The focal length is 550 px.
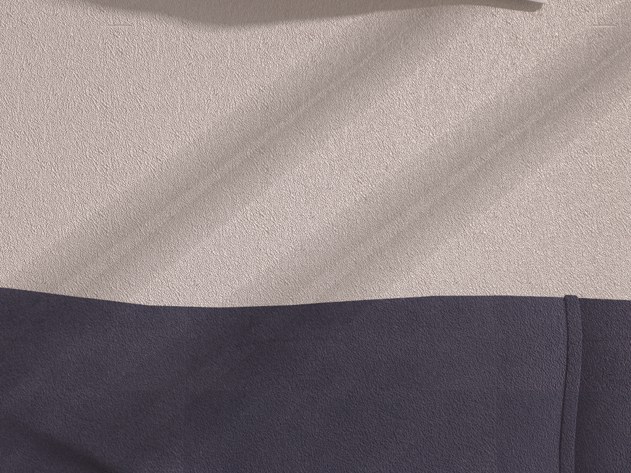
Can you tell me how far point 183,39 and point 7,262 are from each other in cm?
47

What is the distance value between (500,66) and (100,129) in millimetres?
669

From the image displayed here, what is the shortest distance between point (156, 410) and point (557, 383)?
647 millimetres

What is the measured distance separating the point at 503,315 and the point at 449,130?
0.31 metres

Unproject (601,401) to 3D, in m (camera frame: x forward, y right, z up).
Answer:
(0.88, 0.46, -0.27)

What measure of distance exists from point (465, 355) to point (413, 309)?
110mm

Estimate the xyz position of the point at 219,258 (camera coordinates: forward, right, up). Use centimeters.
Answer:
(90, -16, -4)

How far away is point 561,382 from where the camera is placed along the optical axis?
88 centimetres

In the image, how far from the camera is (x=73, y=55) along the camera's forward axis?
0.90 m

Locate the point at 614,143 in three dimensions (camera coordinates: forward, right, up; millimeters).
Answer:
(901, 492, 154)

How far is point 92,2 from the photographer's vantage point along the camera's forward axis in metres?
0.90

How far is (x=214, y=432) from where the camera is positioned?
2.86ft

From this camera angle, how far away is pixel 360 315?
89 centimetres

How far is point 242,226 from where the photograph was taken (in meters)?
0.90

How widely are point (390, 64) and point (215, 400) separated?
0.62m

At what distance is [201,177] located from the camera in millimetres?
901

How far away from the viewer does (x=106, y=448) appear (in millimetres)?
865

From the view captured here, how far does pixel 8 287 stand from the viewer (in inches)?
35.5
